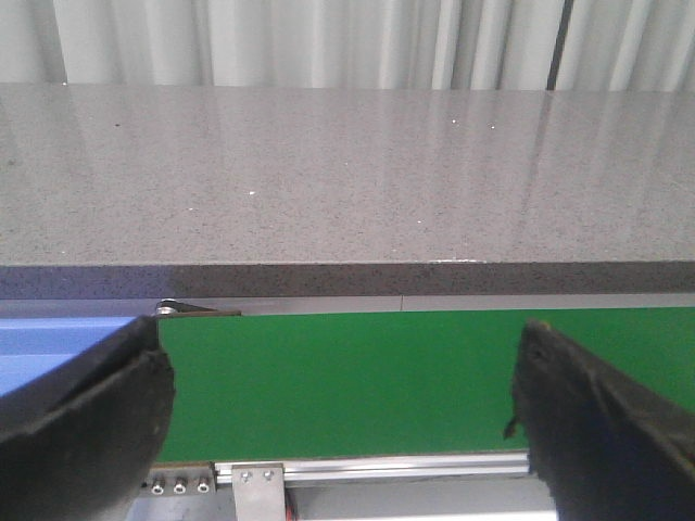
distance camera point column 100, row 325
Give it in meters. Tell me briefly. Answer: The camera is 0.525 m from point column 100, row 325.
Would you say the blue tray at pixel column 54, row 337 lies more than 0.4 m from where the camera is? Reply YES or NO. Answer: YES
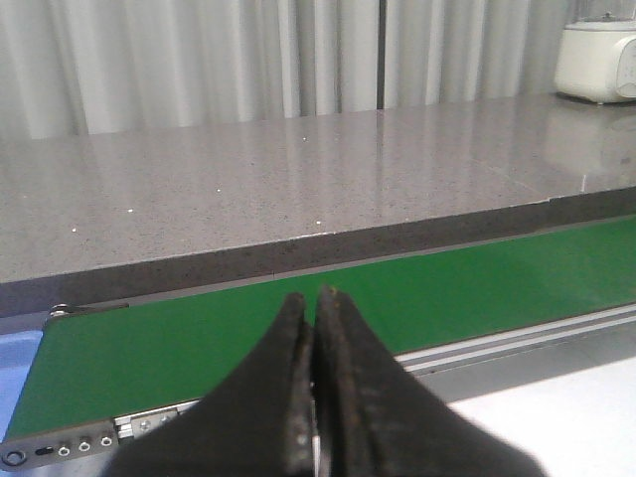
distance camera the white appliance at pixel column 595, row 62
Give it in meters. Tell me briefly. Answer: The camera is 1.158 m from the white appliance at pixel column 595, row 62.
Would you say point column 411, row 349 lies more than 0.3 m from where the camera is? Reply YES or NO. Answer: YES
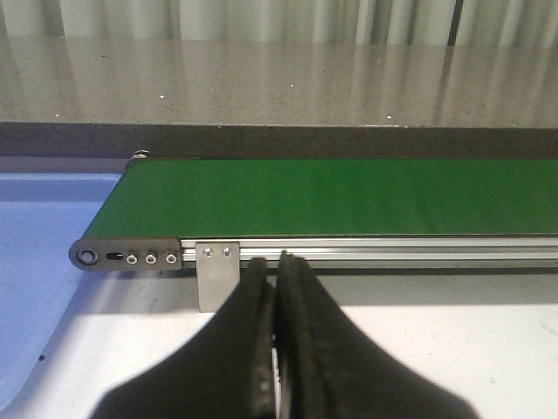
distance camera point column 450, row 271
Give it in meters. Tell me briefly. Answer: The camera is 0.412 m from point column 450, row 271.
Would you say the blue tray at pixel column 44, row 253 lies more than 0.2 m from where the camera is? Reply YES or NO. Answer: YES
